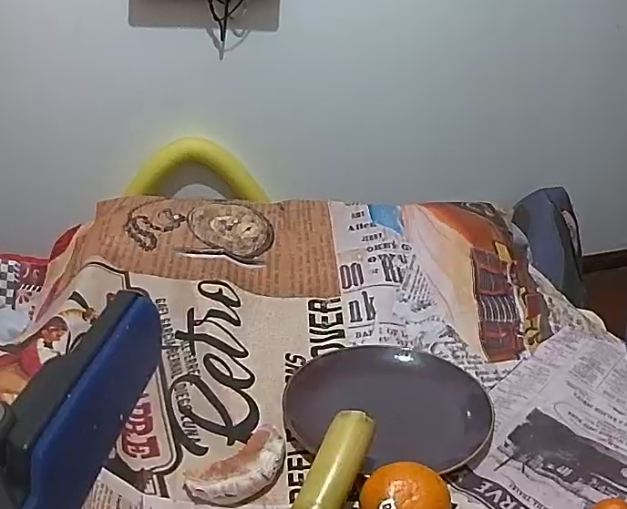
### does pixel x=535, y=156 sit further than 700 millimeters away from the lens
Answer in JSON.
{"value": true}

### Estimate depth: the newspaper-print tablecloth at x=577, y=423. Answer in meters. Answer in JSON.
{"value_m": 0.497}

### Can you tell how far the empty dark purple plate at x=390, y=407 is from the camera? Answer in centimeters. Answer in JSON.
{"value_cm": 53.2}

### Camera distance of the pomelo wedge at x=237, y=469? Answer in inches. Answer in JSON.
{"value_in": 17.0}

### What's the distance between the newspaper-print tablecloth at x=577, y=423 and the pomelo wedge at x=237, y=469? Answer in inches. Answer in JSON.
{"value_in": 12.7}

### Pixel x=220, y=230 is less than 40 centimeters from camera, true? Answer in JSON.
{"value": false}

